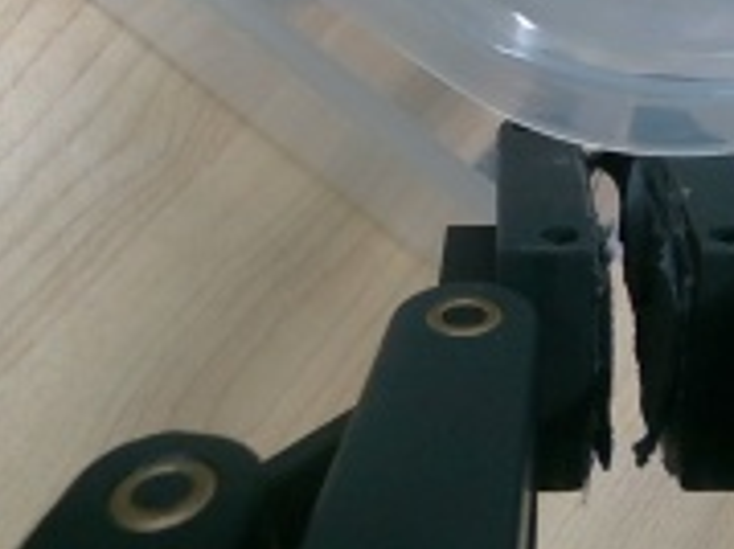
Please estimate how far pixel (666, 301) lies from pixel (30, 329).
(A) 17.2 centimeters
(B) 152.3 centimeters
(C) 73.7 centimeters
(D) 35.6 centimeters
A
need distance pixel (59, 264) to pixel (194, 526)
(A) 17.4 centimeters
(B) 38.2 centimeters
A
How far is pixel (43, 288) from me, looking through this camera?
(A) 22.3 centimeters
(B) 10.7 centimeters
A
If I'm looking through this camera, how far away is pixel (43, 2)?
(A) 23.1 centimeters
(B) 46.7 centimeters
A
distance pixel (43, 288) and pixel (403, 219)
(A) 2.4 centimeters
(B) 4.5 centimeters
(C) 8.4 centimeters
C
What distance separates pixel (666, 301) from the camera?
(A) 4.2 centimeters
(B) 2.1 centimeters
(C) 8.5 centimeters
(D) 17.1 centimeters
C
